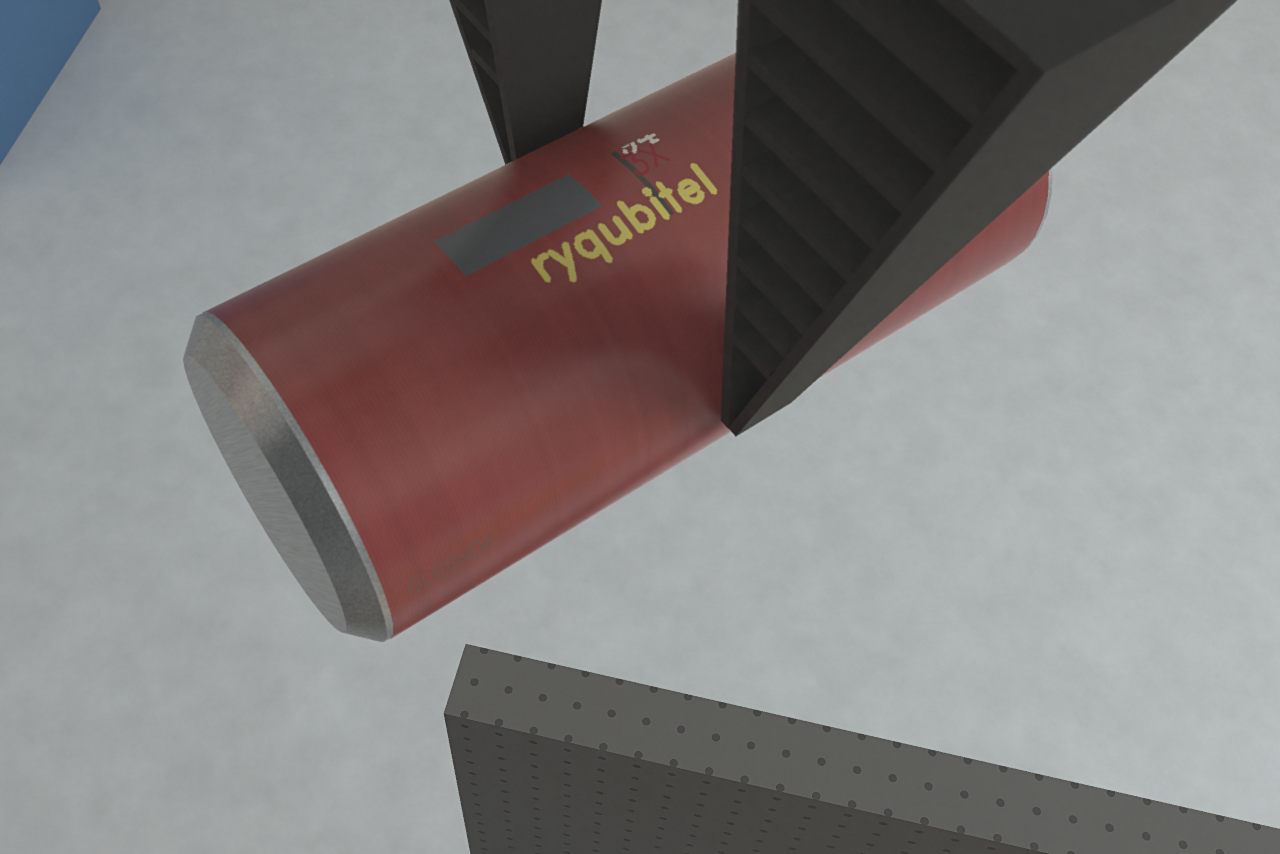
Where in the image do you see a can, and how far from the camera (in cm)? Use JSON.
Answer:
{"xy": [502, 358], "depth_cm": 18.6}

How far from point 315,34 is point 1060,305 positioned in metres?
1.168

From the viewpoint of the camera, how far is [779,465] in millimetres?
1760

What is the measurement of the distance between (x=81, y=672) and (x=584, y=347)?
1537 mm

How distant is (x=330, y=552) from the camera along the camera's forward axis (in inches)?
7.12

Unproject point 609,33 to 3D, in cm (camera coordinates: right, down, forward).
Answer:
(-4.7, -60.5, 216.9)

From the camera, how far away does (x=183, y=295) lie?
1.860 meters

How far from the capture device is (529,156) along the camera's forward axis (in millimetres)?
210

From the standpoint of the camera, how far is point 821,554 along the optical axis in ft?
5.559

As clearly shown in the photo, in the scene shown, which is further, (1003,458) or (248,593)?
(1003,458)

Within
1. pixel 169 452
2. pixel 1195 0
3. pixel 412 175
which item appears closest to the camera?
pixel 1195 0

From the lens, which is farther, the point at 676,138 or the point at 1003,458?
the point at 1003,458

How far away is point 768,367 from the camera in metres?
0.184

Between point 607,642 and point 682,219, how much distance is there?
1.449m

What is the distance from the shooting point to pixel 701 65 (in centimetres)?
214.0

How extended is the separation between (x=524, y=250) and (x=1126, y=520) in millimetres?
1672

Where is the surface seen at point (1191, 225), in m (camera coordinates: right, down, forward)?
(0.786, -0.287, 2.009)

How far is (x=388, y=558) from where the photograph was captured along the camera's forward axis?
183 millimetres
